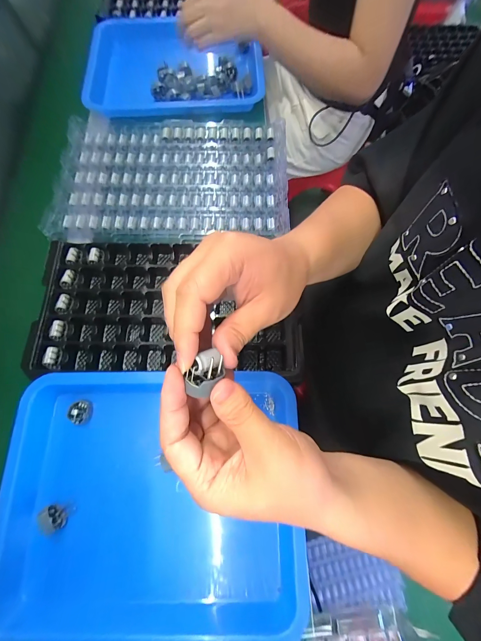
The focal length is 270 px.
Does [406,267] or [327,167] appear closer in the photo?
[406,267]

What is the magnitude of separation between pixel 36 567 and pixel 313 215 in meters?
0.499

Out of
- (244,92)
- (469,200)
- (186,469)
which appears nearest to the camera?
(186,469)

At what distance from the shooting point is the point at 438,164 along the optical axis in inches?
9.07

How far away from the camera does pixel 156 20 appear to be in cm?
56.3

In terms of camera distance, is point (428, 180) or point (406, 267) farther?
point (406, 267)

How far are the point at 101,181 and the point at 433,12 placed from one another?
54.15 inches

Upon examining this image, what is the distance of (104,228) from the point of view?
16.31 inches

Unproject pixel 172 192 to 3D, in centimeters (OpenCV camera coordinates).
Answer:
(-11.1, -20.8, 43.6)

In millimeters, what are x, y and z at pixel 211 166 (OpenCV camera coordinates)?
(-48, -250, 436)

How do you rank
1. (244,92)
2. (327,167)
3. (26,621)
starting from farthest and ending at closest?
(327,167) → (244,92) → (26,621)

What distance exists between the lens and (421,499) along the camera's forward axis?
0.239m

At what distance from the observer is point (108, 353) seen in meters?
0.374

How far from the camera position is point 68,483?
1.067 ft

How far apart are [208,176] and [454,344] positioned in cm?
41.4

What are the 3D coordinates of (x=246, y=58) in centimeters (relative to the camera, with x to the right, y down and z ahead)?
(1.3, -52.8, 54.1)

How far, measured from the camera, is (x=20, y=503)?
0.302 metres

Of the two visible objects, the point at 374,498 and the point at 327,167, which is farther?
the point at 327,167

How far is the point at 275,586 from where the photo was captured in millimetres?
294

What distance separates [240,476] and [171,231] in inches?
13.79

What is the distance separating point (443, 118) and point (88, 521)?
554mm

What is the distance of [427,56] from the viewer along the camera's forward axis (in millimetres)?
914

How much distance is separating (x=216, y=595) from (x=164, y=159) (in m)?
0.606
